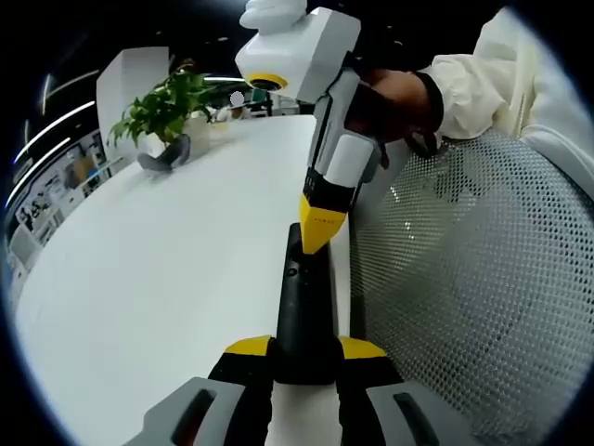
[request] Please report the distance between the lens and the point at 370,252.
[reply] ~18.7 cm
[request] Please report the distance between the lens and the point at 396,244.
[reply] ~16.3 cm
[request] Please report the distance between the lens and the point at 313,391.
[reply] ~9.5 cm
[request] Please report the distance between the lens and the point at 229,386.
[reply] ~5.5 cm
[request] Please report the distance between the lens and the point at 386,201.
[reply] ~19.6 cm
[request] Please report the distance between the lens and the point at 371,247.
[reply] ~18.9 cm
